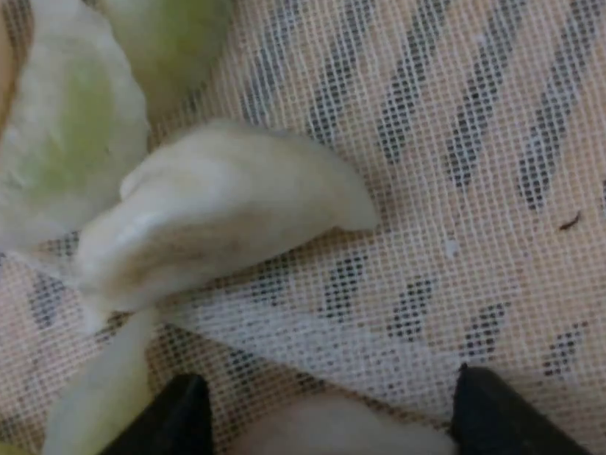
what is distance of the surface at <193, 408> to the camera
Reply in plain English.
The surface at <193, 408> sits about 101 mm away.

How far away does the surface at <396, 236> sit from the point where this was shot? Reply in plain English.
111 mm.

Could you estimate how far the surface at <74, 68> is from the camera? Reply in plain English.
The camera is 105 mm from the surface at <74, 68>.

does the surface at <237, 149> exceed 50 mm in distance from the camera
Yes

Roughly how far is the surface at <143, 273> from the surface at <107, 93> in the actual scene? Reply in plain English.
approx 29 mm

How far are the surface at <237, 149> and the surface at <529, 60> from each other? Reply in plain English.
I get 51 mm.

